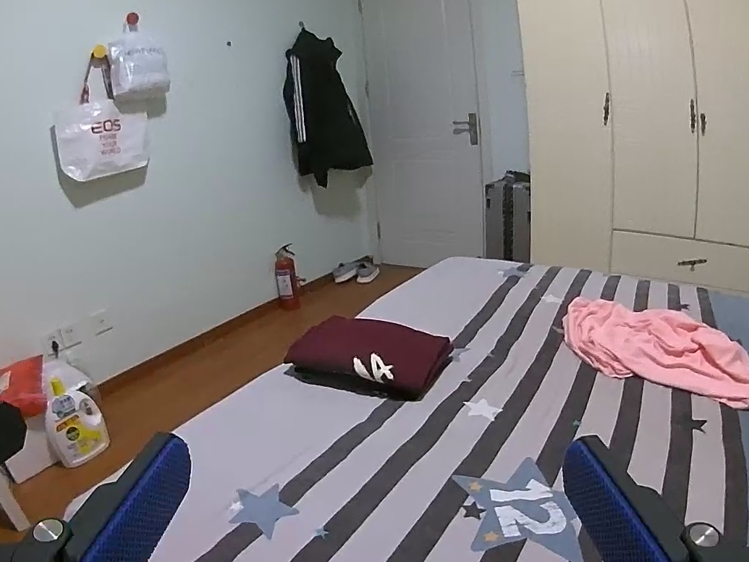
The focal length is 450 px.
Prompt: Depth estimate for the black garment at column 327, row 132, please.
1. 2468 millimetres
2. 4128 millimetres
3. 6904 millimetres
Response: 1

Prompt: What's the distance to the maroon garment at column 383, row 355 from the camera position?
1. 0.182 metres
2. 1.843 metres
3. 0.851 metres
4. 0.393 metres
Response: 3

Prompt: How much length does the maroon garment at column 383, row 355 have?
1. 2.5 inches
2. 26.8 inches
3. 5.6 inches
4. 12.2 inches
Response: 4

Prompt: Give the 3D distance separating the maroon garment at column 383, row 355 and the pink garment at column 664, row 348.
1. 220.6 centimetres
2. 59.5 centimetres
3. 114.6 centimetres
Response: 2

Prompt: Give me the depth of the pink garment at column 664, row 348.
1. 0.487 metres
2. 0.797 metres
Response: 2

